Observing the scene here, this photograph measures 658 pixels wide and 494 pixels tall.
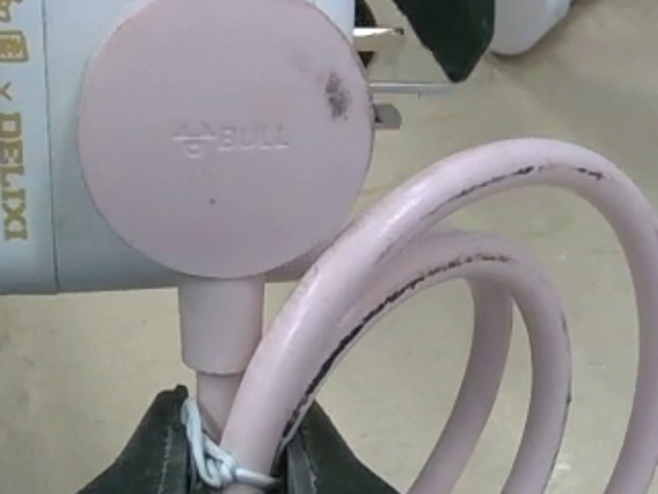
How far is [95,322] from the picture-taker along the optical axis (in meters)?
0.392

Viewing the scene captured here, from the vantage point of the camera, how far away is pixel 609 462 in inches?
13.01

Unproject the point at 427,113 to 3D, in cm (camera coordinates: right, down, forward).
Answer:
(5.0, -6.9, 46.6)

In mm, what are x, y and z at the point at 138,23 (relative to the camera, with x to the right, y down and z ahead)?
(-23, -27, 106)

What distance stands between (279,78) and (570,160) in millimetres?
49

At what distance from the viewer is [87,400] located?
14.35 inches

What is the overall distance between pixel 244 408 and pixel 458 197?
0.134 feet

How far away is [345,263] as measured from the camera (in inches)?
4.49

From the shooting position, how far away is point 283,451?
10.5 cm

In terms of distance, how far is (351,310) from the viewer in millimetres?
117

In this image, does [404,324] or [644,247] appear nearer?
[644,247]

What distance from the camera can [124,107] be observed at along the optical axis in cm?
10.9

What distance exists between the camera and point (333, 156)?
0.113 m

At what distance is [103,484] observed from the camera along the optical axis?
92mm

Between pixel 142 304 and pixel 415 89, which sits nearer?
pixel 142 304

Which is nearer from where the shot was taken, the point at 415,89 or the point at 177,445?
the point at 177,445

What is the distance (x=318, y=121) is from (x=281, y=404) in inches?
1.38

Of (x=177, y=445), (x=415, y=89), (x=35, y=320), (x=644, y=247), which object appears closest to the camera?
(x=177, y=445)

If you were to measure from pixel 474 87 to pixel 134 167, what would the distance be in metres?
0.386

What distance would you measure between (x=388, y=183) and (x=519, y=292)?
284 mm

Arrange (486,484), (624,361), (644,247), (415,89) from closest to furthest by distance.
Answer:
1. (644,247)
2. (486,484)
3. (624,361)
4. (415,89)

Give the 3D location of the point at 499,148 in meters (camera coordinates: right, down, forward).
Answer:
(0.023, -0.014, 0.126)

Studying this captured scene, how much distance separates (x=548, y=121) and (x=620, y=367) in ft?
0.482
